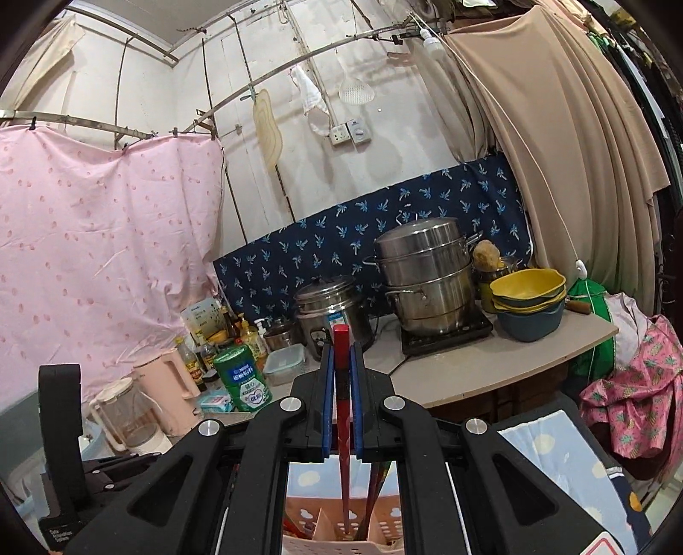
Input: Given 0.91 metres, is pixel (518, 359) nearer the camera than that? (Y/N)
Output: Y
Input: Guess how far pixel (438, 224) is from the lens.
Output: 0.665 metres
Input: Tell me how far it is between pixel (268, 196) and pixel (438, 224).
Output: 0.869 metres
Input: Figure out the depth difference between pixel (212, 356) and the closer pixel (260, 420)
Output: 0.867 metres
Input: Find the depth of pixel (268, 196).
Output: 1.207 metres
